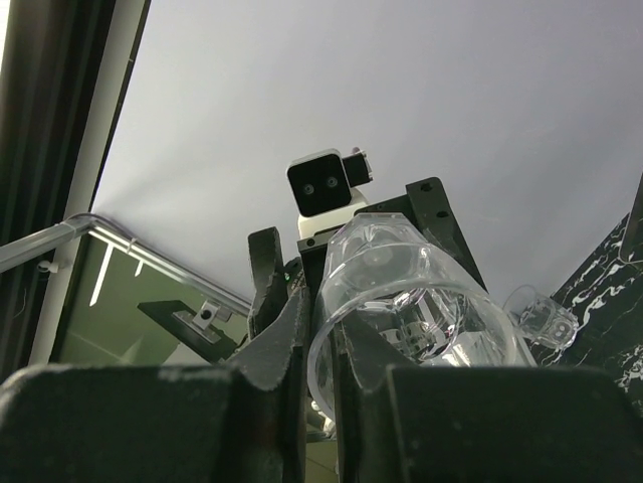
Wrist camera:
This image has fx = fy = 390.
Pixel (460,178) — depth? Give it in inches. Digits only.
29.1

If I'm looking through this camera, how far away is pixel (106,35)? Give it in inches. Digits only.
81.9

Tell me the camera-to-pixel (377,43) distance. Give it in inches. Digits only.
26.6

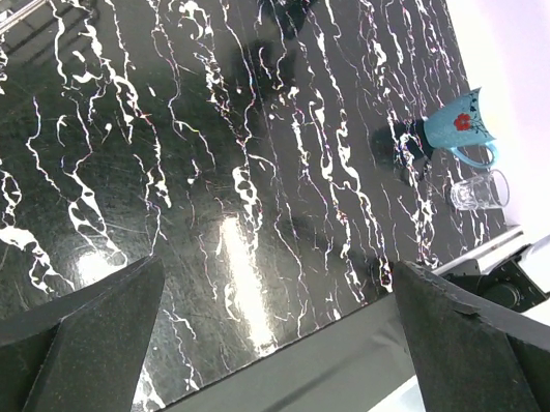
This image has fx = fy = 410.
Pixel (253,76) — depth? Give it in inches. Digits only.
18.8

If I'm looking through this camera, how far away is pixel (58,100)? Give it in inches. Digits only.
13.8

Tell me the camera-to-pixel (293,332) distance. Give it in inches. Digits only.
17.7

